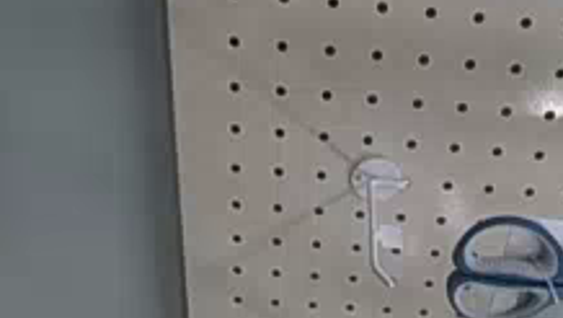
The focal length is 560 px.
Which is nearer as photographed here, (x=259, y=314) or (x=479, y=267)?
(x=479, y=267)

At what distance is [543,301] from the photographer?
0.987ft

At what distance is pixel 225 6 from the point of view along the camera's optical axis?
1.113ft

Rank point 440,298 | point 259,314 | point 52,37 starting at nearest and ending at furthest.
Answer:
point 52,37 → point 440,298 → point 259,314

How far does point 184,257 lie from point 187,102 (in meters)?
0.125

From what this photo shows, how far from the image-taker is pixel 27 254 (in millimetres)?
486

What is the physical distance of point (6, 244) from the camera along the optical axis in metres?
0.483

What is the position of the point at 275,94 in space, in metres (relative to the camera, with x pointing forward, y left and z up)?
(0.361, 0.003, 0.041)

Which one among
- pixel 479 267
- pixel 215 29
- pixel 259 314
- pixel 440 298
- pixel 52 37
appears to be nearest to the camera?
pixel 479 267

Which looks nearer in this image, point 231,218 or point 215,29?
point 215,29

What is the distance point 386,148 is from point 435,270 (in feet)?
0.361

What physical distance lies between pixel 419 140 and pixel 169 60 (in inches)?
6.86

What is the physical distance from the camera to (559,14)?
0.311 meters

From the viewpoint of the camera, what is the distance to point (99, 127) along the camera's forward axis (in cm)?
42.2

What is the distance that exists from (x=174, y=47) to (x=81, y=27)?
0.241 ft

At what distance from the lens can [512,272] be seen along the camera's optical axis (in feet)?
0.965

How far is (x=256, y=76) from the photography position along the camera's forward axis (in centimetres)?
35.6

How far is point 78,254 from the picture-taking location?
1.574 ft

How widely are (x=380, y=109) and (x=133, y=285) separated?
266mm

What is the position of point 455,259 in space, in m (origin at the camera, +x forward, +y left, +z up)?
(0.299, -0.096, -0.056)

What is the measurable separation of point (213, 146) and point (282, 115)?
53 millimetres

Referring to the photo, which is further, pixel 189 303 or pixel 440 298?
pixel 189 303

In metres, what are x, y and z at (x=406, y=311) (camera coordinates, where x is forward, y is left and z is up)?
(0.432, -0.099, -0.121)
